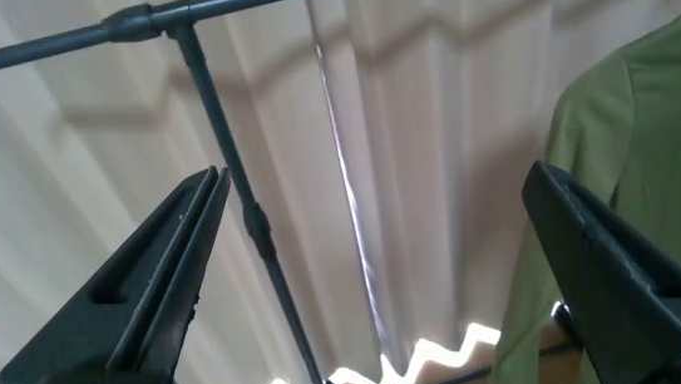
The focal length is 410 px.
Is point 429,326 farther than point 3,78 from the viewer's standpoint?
Yes

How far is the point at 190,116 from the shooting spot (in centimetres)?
67.1

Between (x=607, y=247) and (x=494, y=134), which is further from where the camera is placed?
(x=494, y=134)

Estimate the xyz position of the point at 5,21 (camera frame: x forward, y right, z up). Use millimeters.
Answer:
(547, -438, 223)

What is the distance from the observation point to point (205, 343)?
1.074 m

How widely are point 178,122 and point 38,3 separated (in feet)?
0.767

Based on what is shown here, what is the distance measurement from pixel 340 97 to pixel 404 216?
14.02 inches

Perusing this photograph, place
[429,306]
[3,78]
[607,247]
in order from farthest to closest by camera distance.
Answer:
[429,306] → [3,78] → [607,247]

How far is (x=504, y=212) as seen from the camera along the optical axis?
97.1 centimetres

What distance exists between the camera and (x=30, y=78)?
598 millimetres

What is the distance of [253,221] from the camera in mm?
602

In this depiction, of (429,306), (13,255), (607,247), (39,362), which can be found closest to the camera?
(39,362)

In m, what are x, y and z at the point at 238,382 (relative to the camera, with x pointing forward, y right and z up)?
(1.210, -0.298, -0.559)

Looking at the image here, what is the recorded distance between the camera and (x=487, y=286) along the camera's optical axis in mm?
1126

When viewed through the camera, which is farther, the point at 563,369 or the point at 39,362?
the point at 563,369

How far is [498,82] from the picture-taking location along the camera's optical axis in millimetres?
772

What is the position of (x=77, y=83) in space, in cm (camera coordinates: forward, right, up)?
(62.0, -39.2, 16.2)

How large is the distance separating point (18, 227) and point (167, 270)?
2.755ft

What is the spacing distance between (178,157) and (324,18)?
36.0 centimetres

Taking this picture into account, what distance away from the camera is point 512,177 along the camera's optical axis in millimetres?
911

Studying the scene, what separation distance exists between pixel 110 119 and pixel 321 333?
0.775 meters

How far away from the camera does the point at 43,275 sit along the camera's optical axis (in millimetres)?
829

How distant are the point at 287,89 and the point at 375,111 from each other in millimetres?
179
